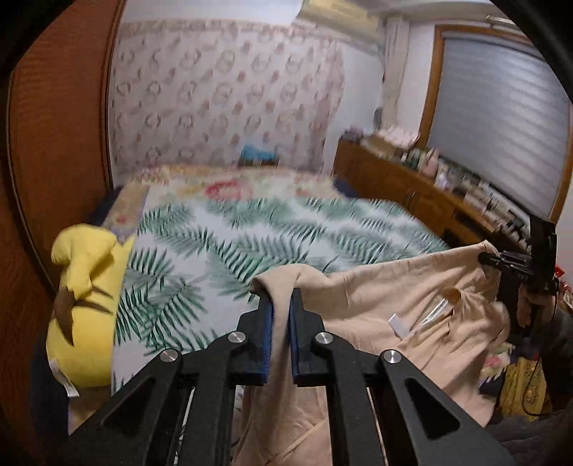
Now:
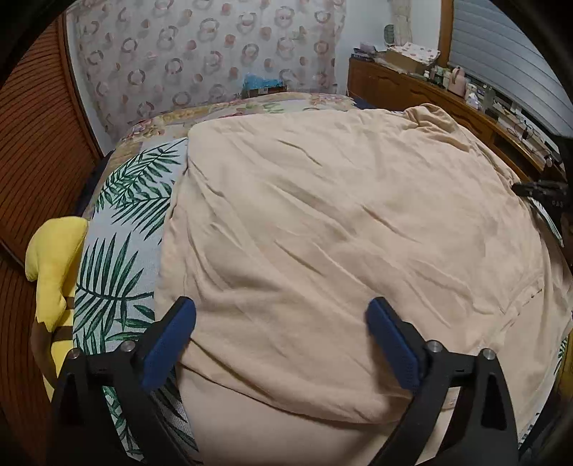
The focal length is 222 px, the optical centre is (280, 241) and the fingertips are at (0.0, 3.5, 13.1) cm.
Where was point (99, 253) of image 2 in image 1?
[145, 254]
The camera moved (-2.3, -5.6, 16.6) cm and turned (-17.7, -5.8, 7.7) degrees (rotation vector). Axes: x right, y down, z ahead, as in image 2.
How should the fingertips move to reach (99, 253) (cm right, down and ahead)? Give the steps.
Match in image 1: (145, 254)
Lens distortion: too large to triangulate
Depth by eye ≈ 13.8 cm
Right of the camera ≈ -15.2 cm
Down from the camera ≈ 1.1 cm
Offset = (right, down, depth) − fingertips = (-15.2, 1.1, 13.8) − (0.0, 3.5, 13.1) = (-15.2, -2.4, 0.7) cm
Would closing now pinch that exact spot? no
